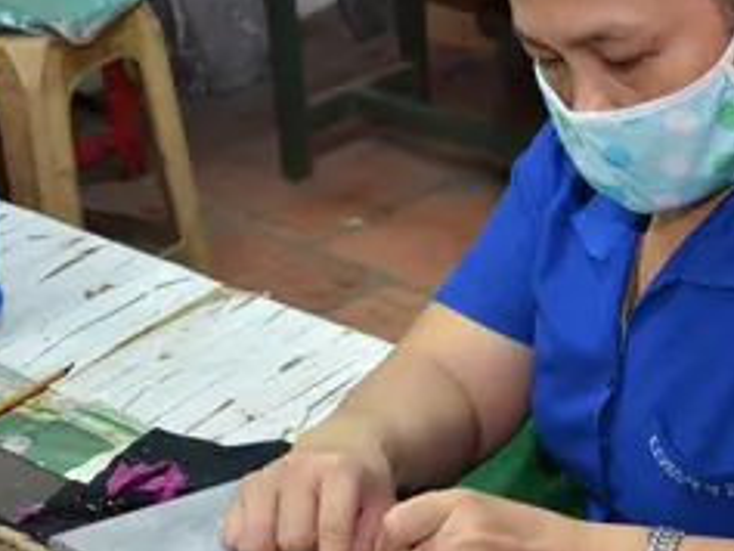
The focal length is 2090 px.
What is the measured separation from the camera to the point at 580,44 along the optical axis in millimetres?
1446

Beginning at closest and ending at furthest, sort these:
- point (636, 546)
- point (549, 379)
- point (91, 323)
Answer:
point (636, 546) → point (549, 379) → point (91, 323)

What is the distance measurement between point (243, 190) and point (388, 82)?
0.47 m

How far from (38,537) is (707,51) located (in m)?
0.63

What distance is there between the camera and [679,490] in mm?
1567

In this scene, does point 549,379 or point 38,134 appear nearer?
point 549,379

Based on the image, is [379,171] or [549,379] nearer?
[549,379]

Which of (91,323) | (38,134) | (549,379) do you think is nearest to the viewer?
(549,379)

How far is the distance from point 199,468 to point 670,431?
428 millimetres

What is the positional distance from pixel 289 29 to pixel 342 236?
1.62 ft

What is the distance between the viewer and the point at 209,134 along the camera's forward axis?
4.98 metres

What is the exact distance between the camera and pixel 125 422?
2.17 meters

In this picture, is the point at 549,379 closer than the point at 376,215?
Yes

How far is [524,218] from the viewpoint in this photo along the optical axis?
1759 millimetres

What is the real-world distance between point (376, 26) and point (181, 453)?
12.1 ft

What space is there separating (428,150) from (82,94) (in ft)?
2.59

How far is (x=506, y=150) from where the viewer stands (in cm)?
446

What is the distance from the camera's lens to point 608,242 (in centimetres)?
163

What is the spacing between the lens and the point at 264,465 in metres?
1.71

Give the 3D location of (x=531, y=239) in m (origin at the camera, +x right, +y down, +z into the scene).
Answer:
(0.14, -0.03, 1.76)

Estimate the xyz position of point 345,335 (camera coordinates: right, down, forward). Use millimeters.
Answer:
(-26, 74, 2555)

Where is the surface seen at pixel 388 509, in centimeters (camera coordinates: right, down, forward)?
(2, 17, 155)

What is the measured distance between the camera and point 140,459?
1.79m
